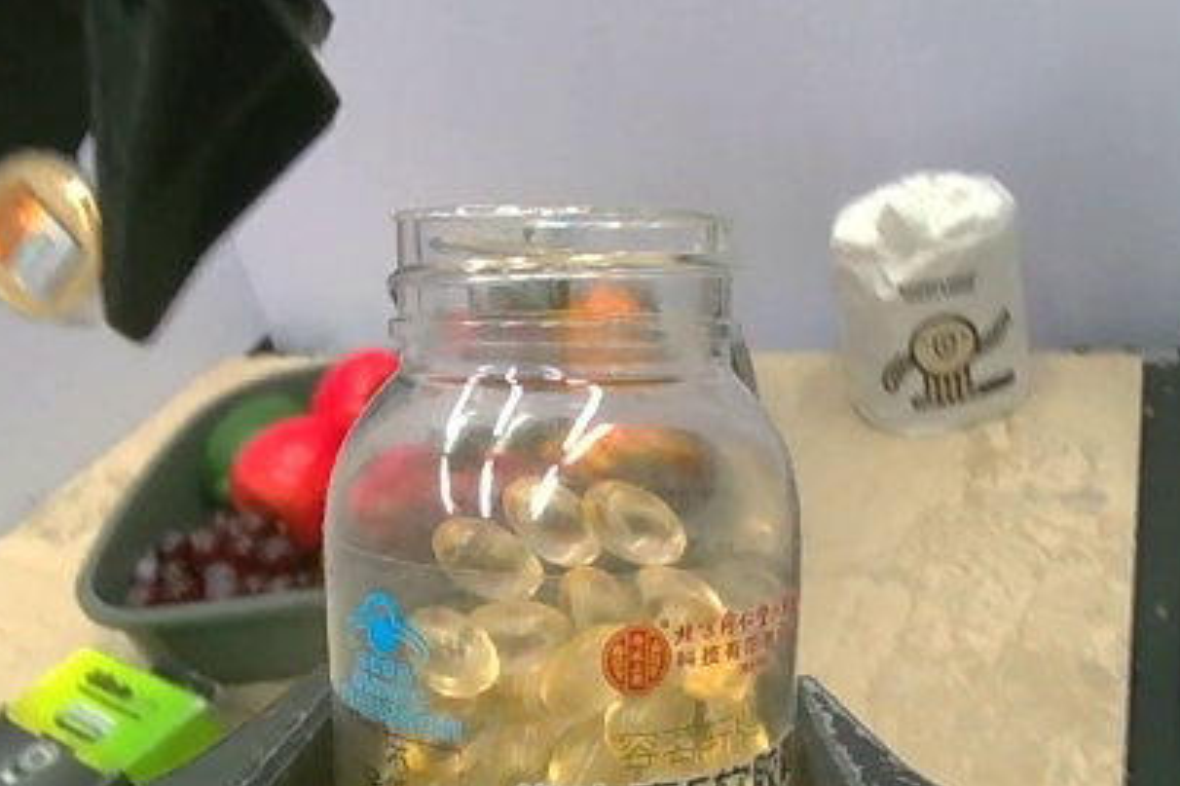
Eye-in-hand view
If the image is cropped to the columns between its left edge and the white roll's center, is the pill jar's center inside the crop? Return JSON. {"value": "yes"}
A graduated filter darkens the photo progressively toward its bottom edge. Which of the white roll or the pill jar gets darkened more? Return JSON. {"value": "the pill jar"}
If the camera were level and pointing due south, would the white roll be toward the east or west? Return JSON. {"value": "west"}
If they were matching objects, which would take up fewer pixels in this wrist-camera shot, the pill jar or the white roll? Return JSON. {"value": "the white roll"}
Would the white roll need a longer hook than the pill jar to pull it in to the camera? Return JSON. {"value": "yes"}
